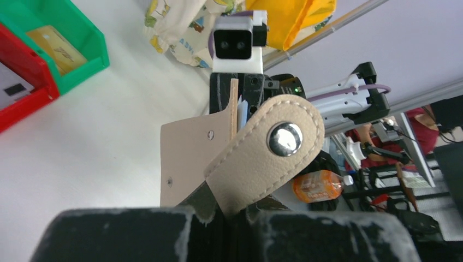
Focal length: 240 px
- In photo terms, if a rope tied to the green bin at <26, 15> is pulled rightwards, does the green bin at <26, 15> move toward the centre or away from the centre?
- Toward the centre
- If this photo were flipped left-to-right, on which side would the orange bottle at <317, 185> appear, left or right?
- Left
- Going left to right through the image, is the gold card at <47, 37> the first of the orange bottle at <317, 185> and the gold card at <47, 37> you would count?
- Yes
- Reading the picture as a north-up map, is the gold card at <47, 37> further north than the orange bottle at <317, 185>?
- Yes
